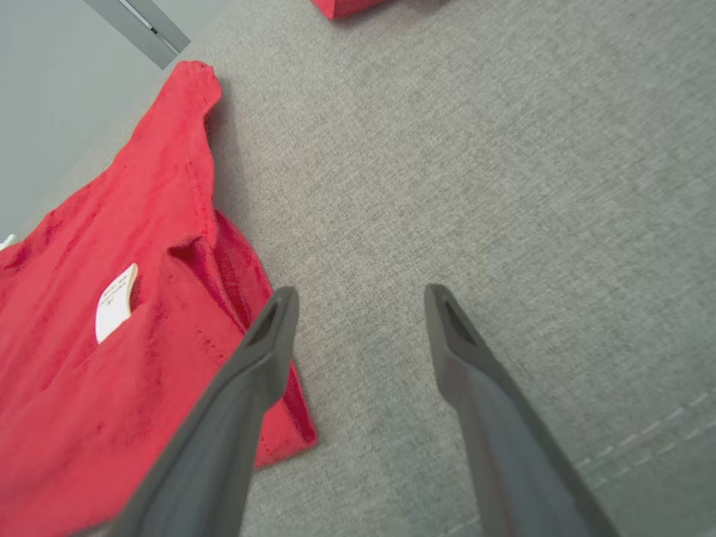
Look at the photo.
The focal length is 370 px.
Prompt: So which is further, the point at (92, 269) or the point at (643, 100)?
Response: the point at (92, 269)

Prompt: Camera distance of the point at (259, 343)?
Response: ~8.5 cm

Prompt: What's the camera depth reading for the point at (675, 514)?
Response: ~8.3 cm

Prompt: Can you tell if the point at (525, 114) is more than 26 cm away from the camera? (Y/N)
Response: N

Prompt: I'm trying to tell which is farther from the camera, the point at (317, 94) or the point at (553, 28).
Response: the point at (317, 94)

Prompt: Give me the direct distance from the point at (643, 100) to the point at (675, 514).
Response: ~11.0 cm

Prompt: Now find how far the point at (317, 94) is from the point at (92, 269).
Response: ~16.7 cm

